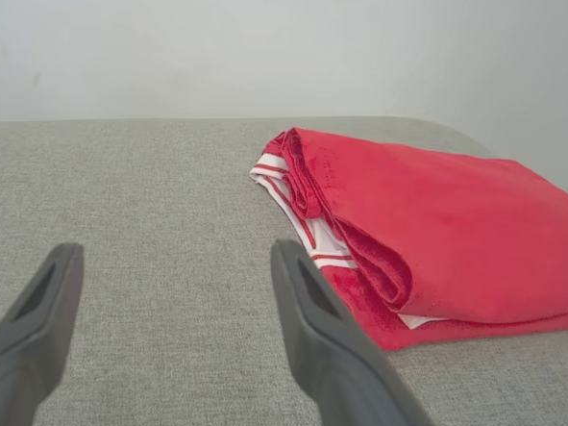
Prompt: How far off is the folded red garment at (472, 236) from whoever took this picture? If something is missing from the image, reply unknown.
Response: The folded red garment at (472, 236) sits about 28.0 centimeters away.

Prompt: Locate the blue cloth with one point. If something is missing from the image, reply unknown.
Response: unknown

